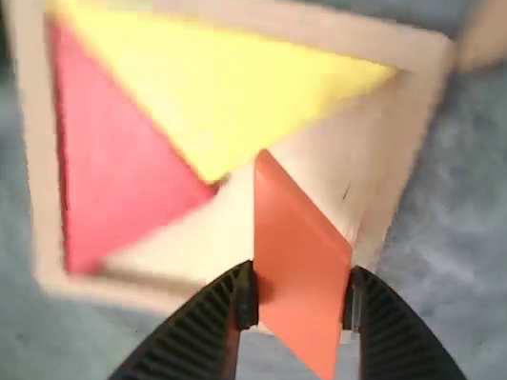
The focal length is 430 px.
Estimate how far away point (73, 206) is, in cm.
15.4
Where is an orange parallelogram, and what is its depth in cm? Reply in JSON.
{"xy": [297, 258], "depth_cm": 11.8}
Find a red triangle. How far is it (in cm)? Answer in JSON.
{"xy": [114, 182], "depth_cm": 14.9}
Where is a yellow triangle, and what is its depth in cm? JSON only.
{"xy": [219, 106], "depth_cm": 13.5}
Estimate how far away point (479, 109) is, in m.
0.141
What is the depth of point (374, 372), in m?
0.087
